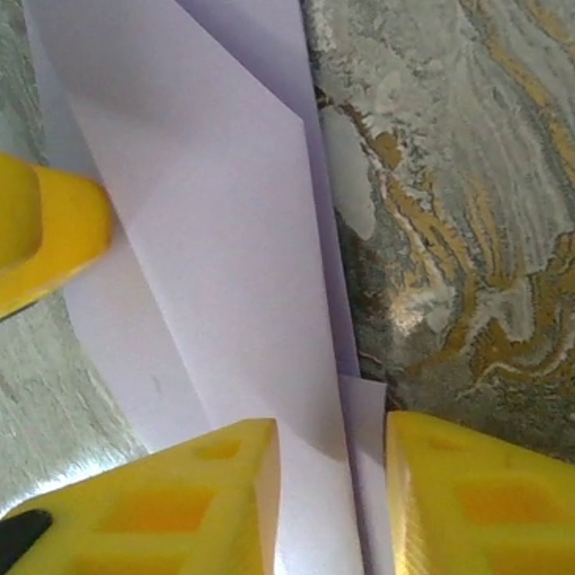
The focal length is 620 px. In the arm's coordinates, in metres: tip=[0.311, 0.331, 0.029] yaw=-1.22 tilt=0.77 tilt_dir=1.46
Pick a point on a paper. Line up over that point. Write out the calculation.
Paper: at (197, 150)
Where the gripper would land: (376, 419)
Offset right in the picture ≈ -0.036 m
Offset up in the picture ≈ 0.045 m
Picture right, in the arm's axes = (cos(yaw), sin(yaw)) = (cos(-1.22), sin(-1.22)) = (0.344, -0.939)
Picture up, in the arm's axes = (-sin(yaw), cos(yaw)) = (0.939, 0.344)
Move = offset right × picture right + offset up × picture up = -0.036 × (0.344, -0.939) + 0.045 × (0.939, 0.344) = (0.030, 0.049) m
New position = tip + move = (0.311, 0.331) + (0.030, 0.049) = (0.341, 0.380) m
Distance to move = √(0.030² + 0.049²) = 0.057 m
Lined up before moving (within 0.02 m)? 0.057 ≥ 0.02, so no
